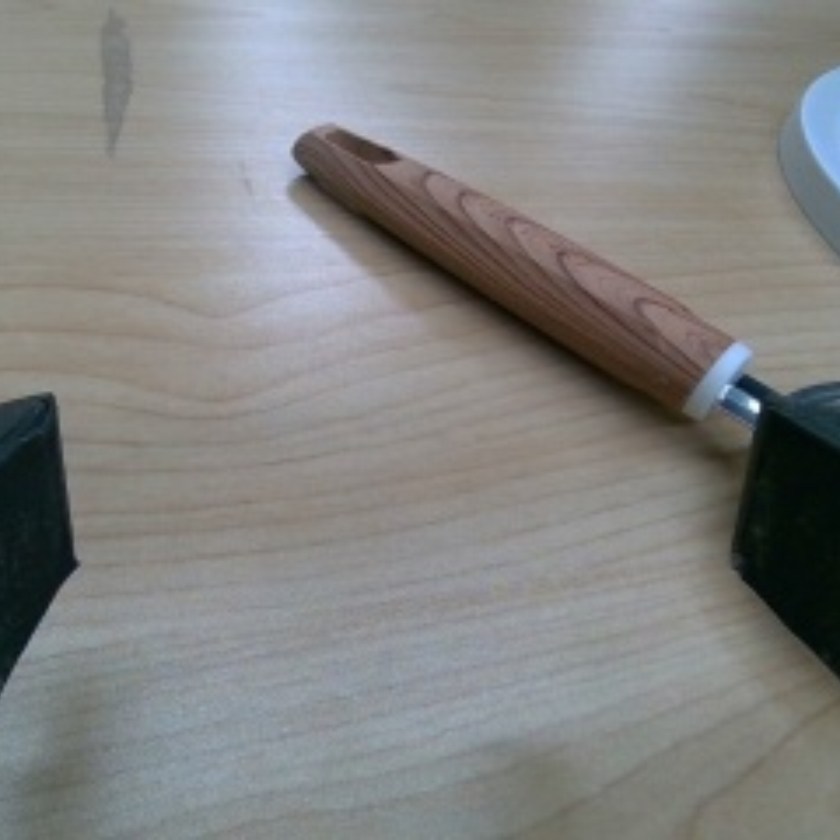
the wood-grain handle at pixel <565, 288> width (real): 2 cm
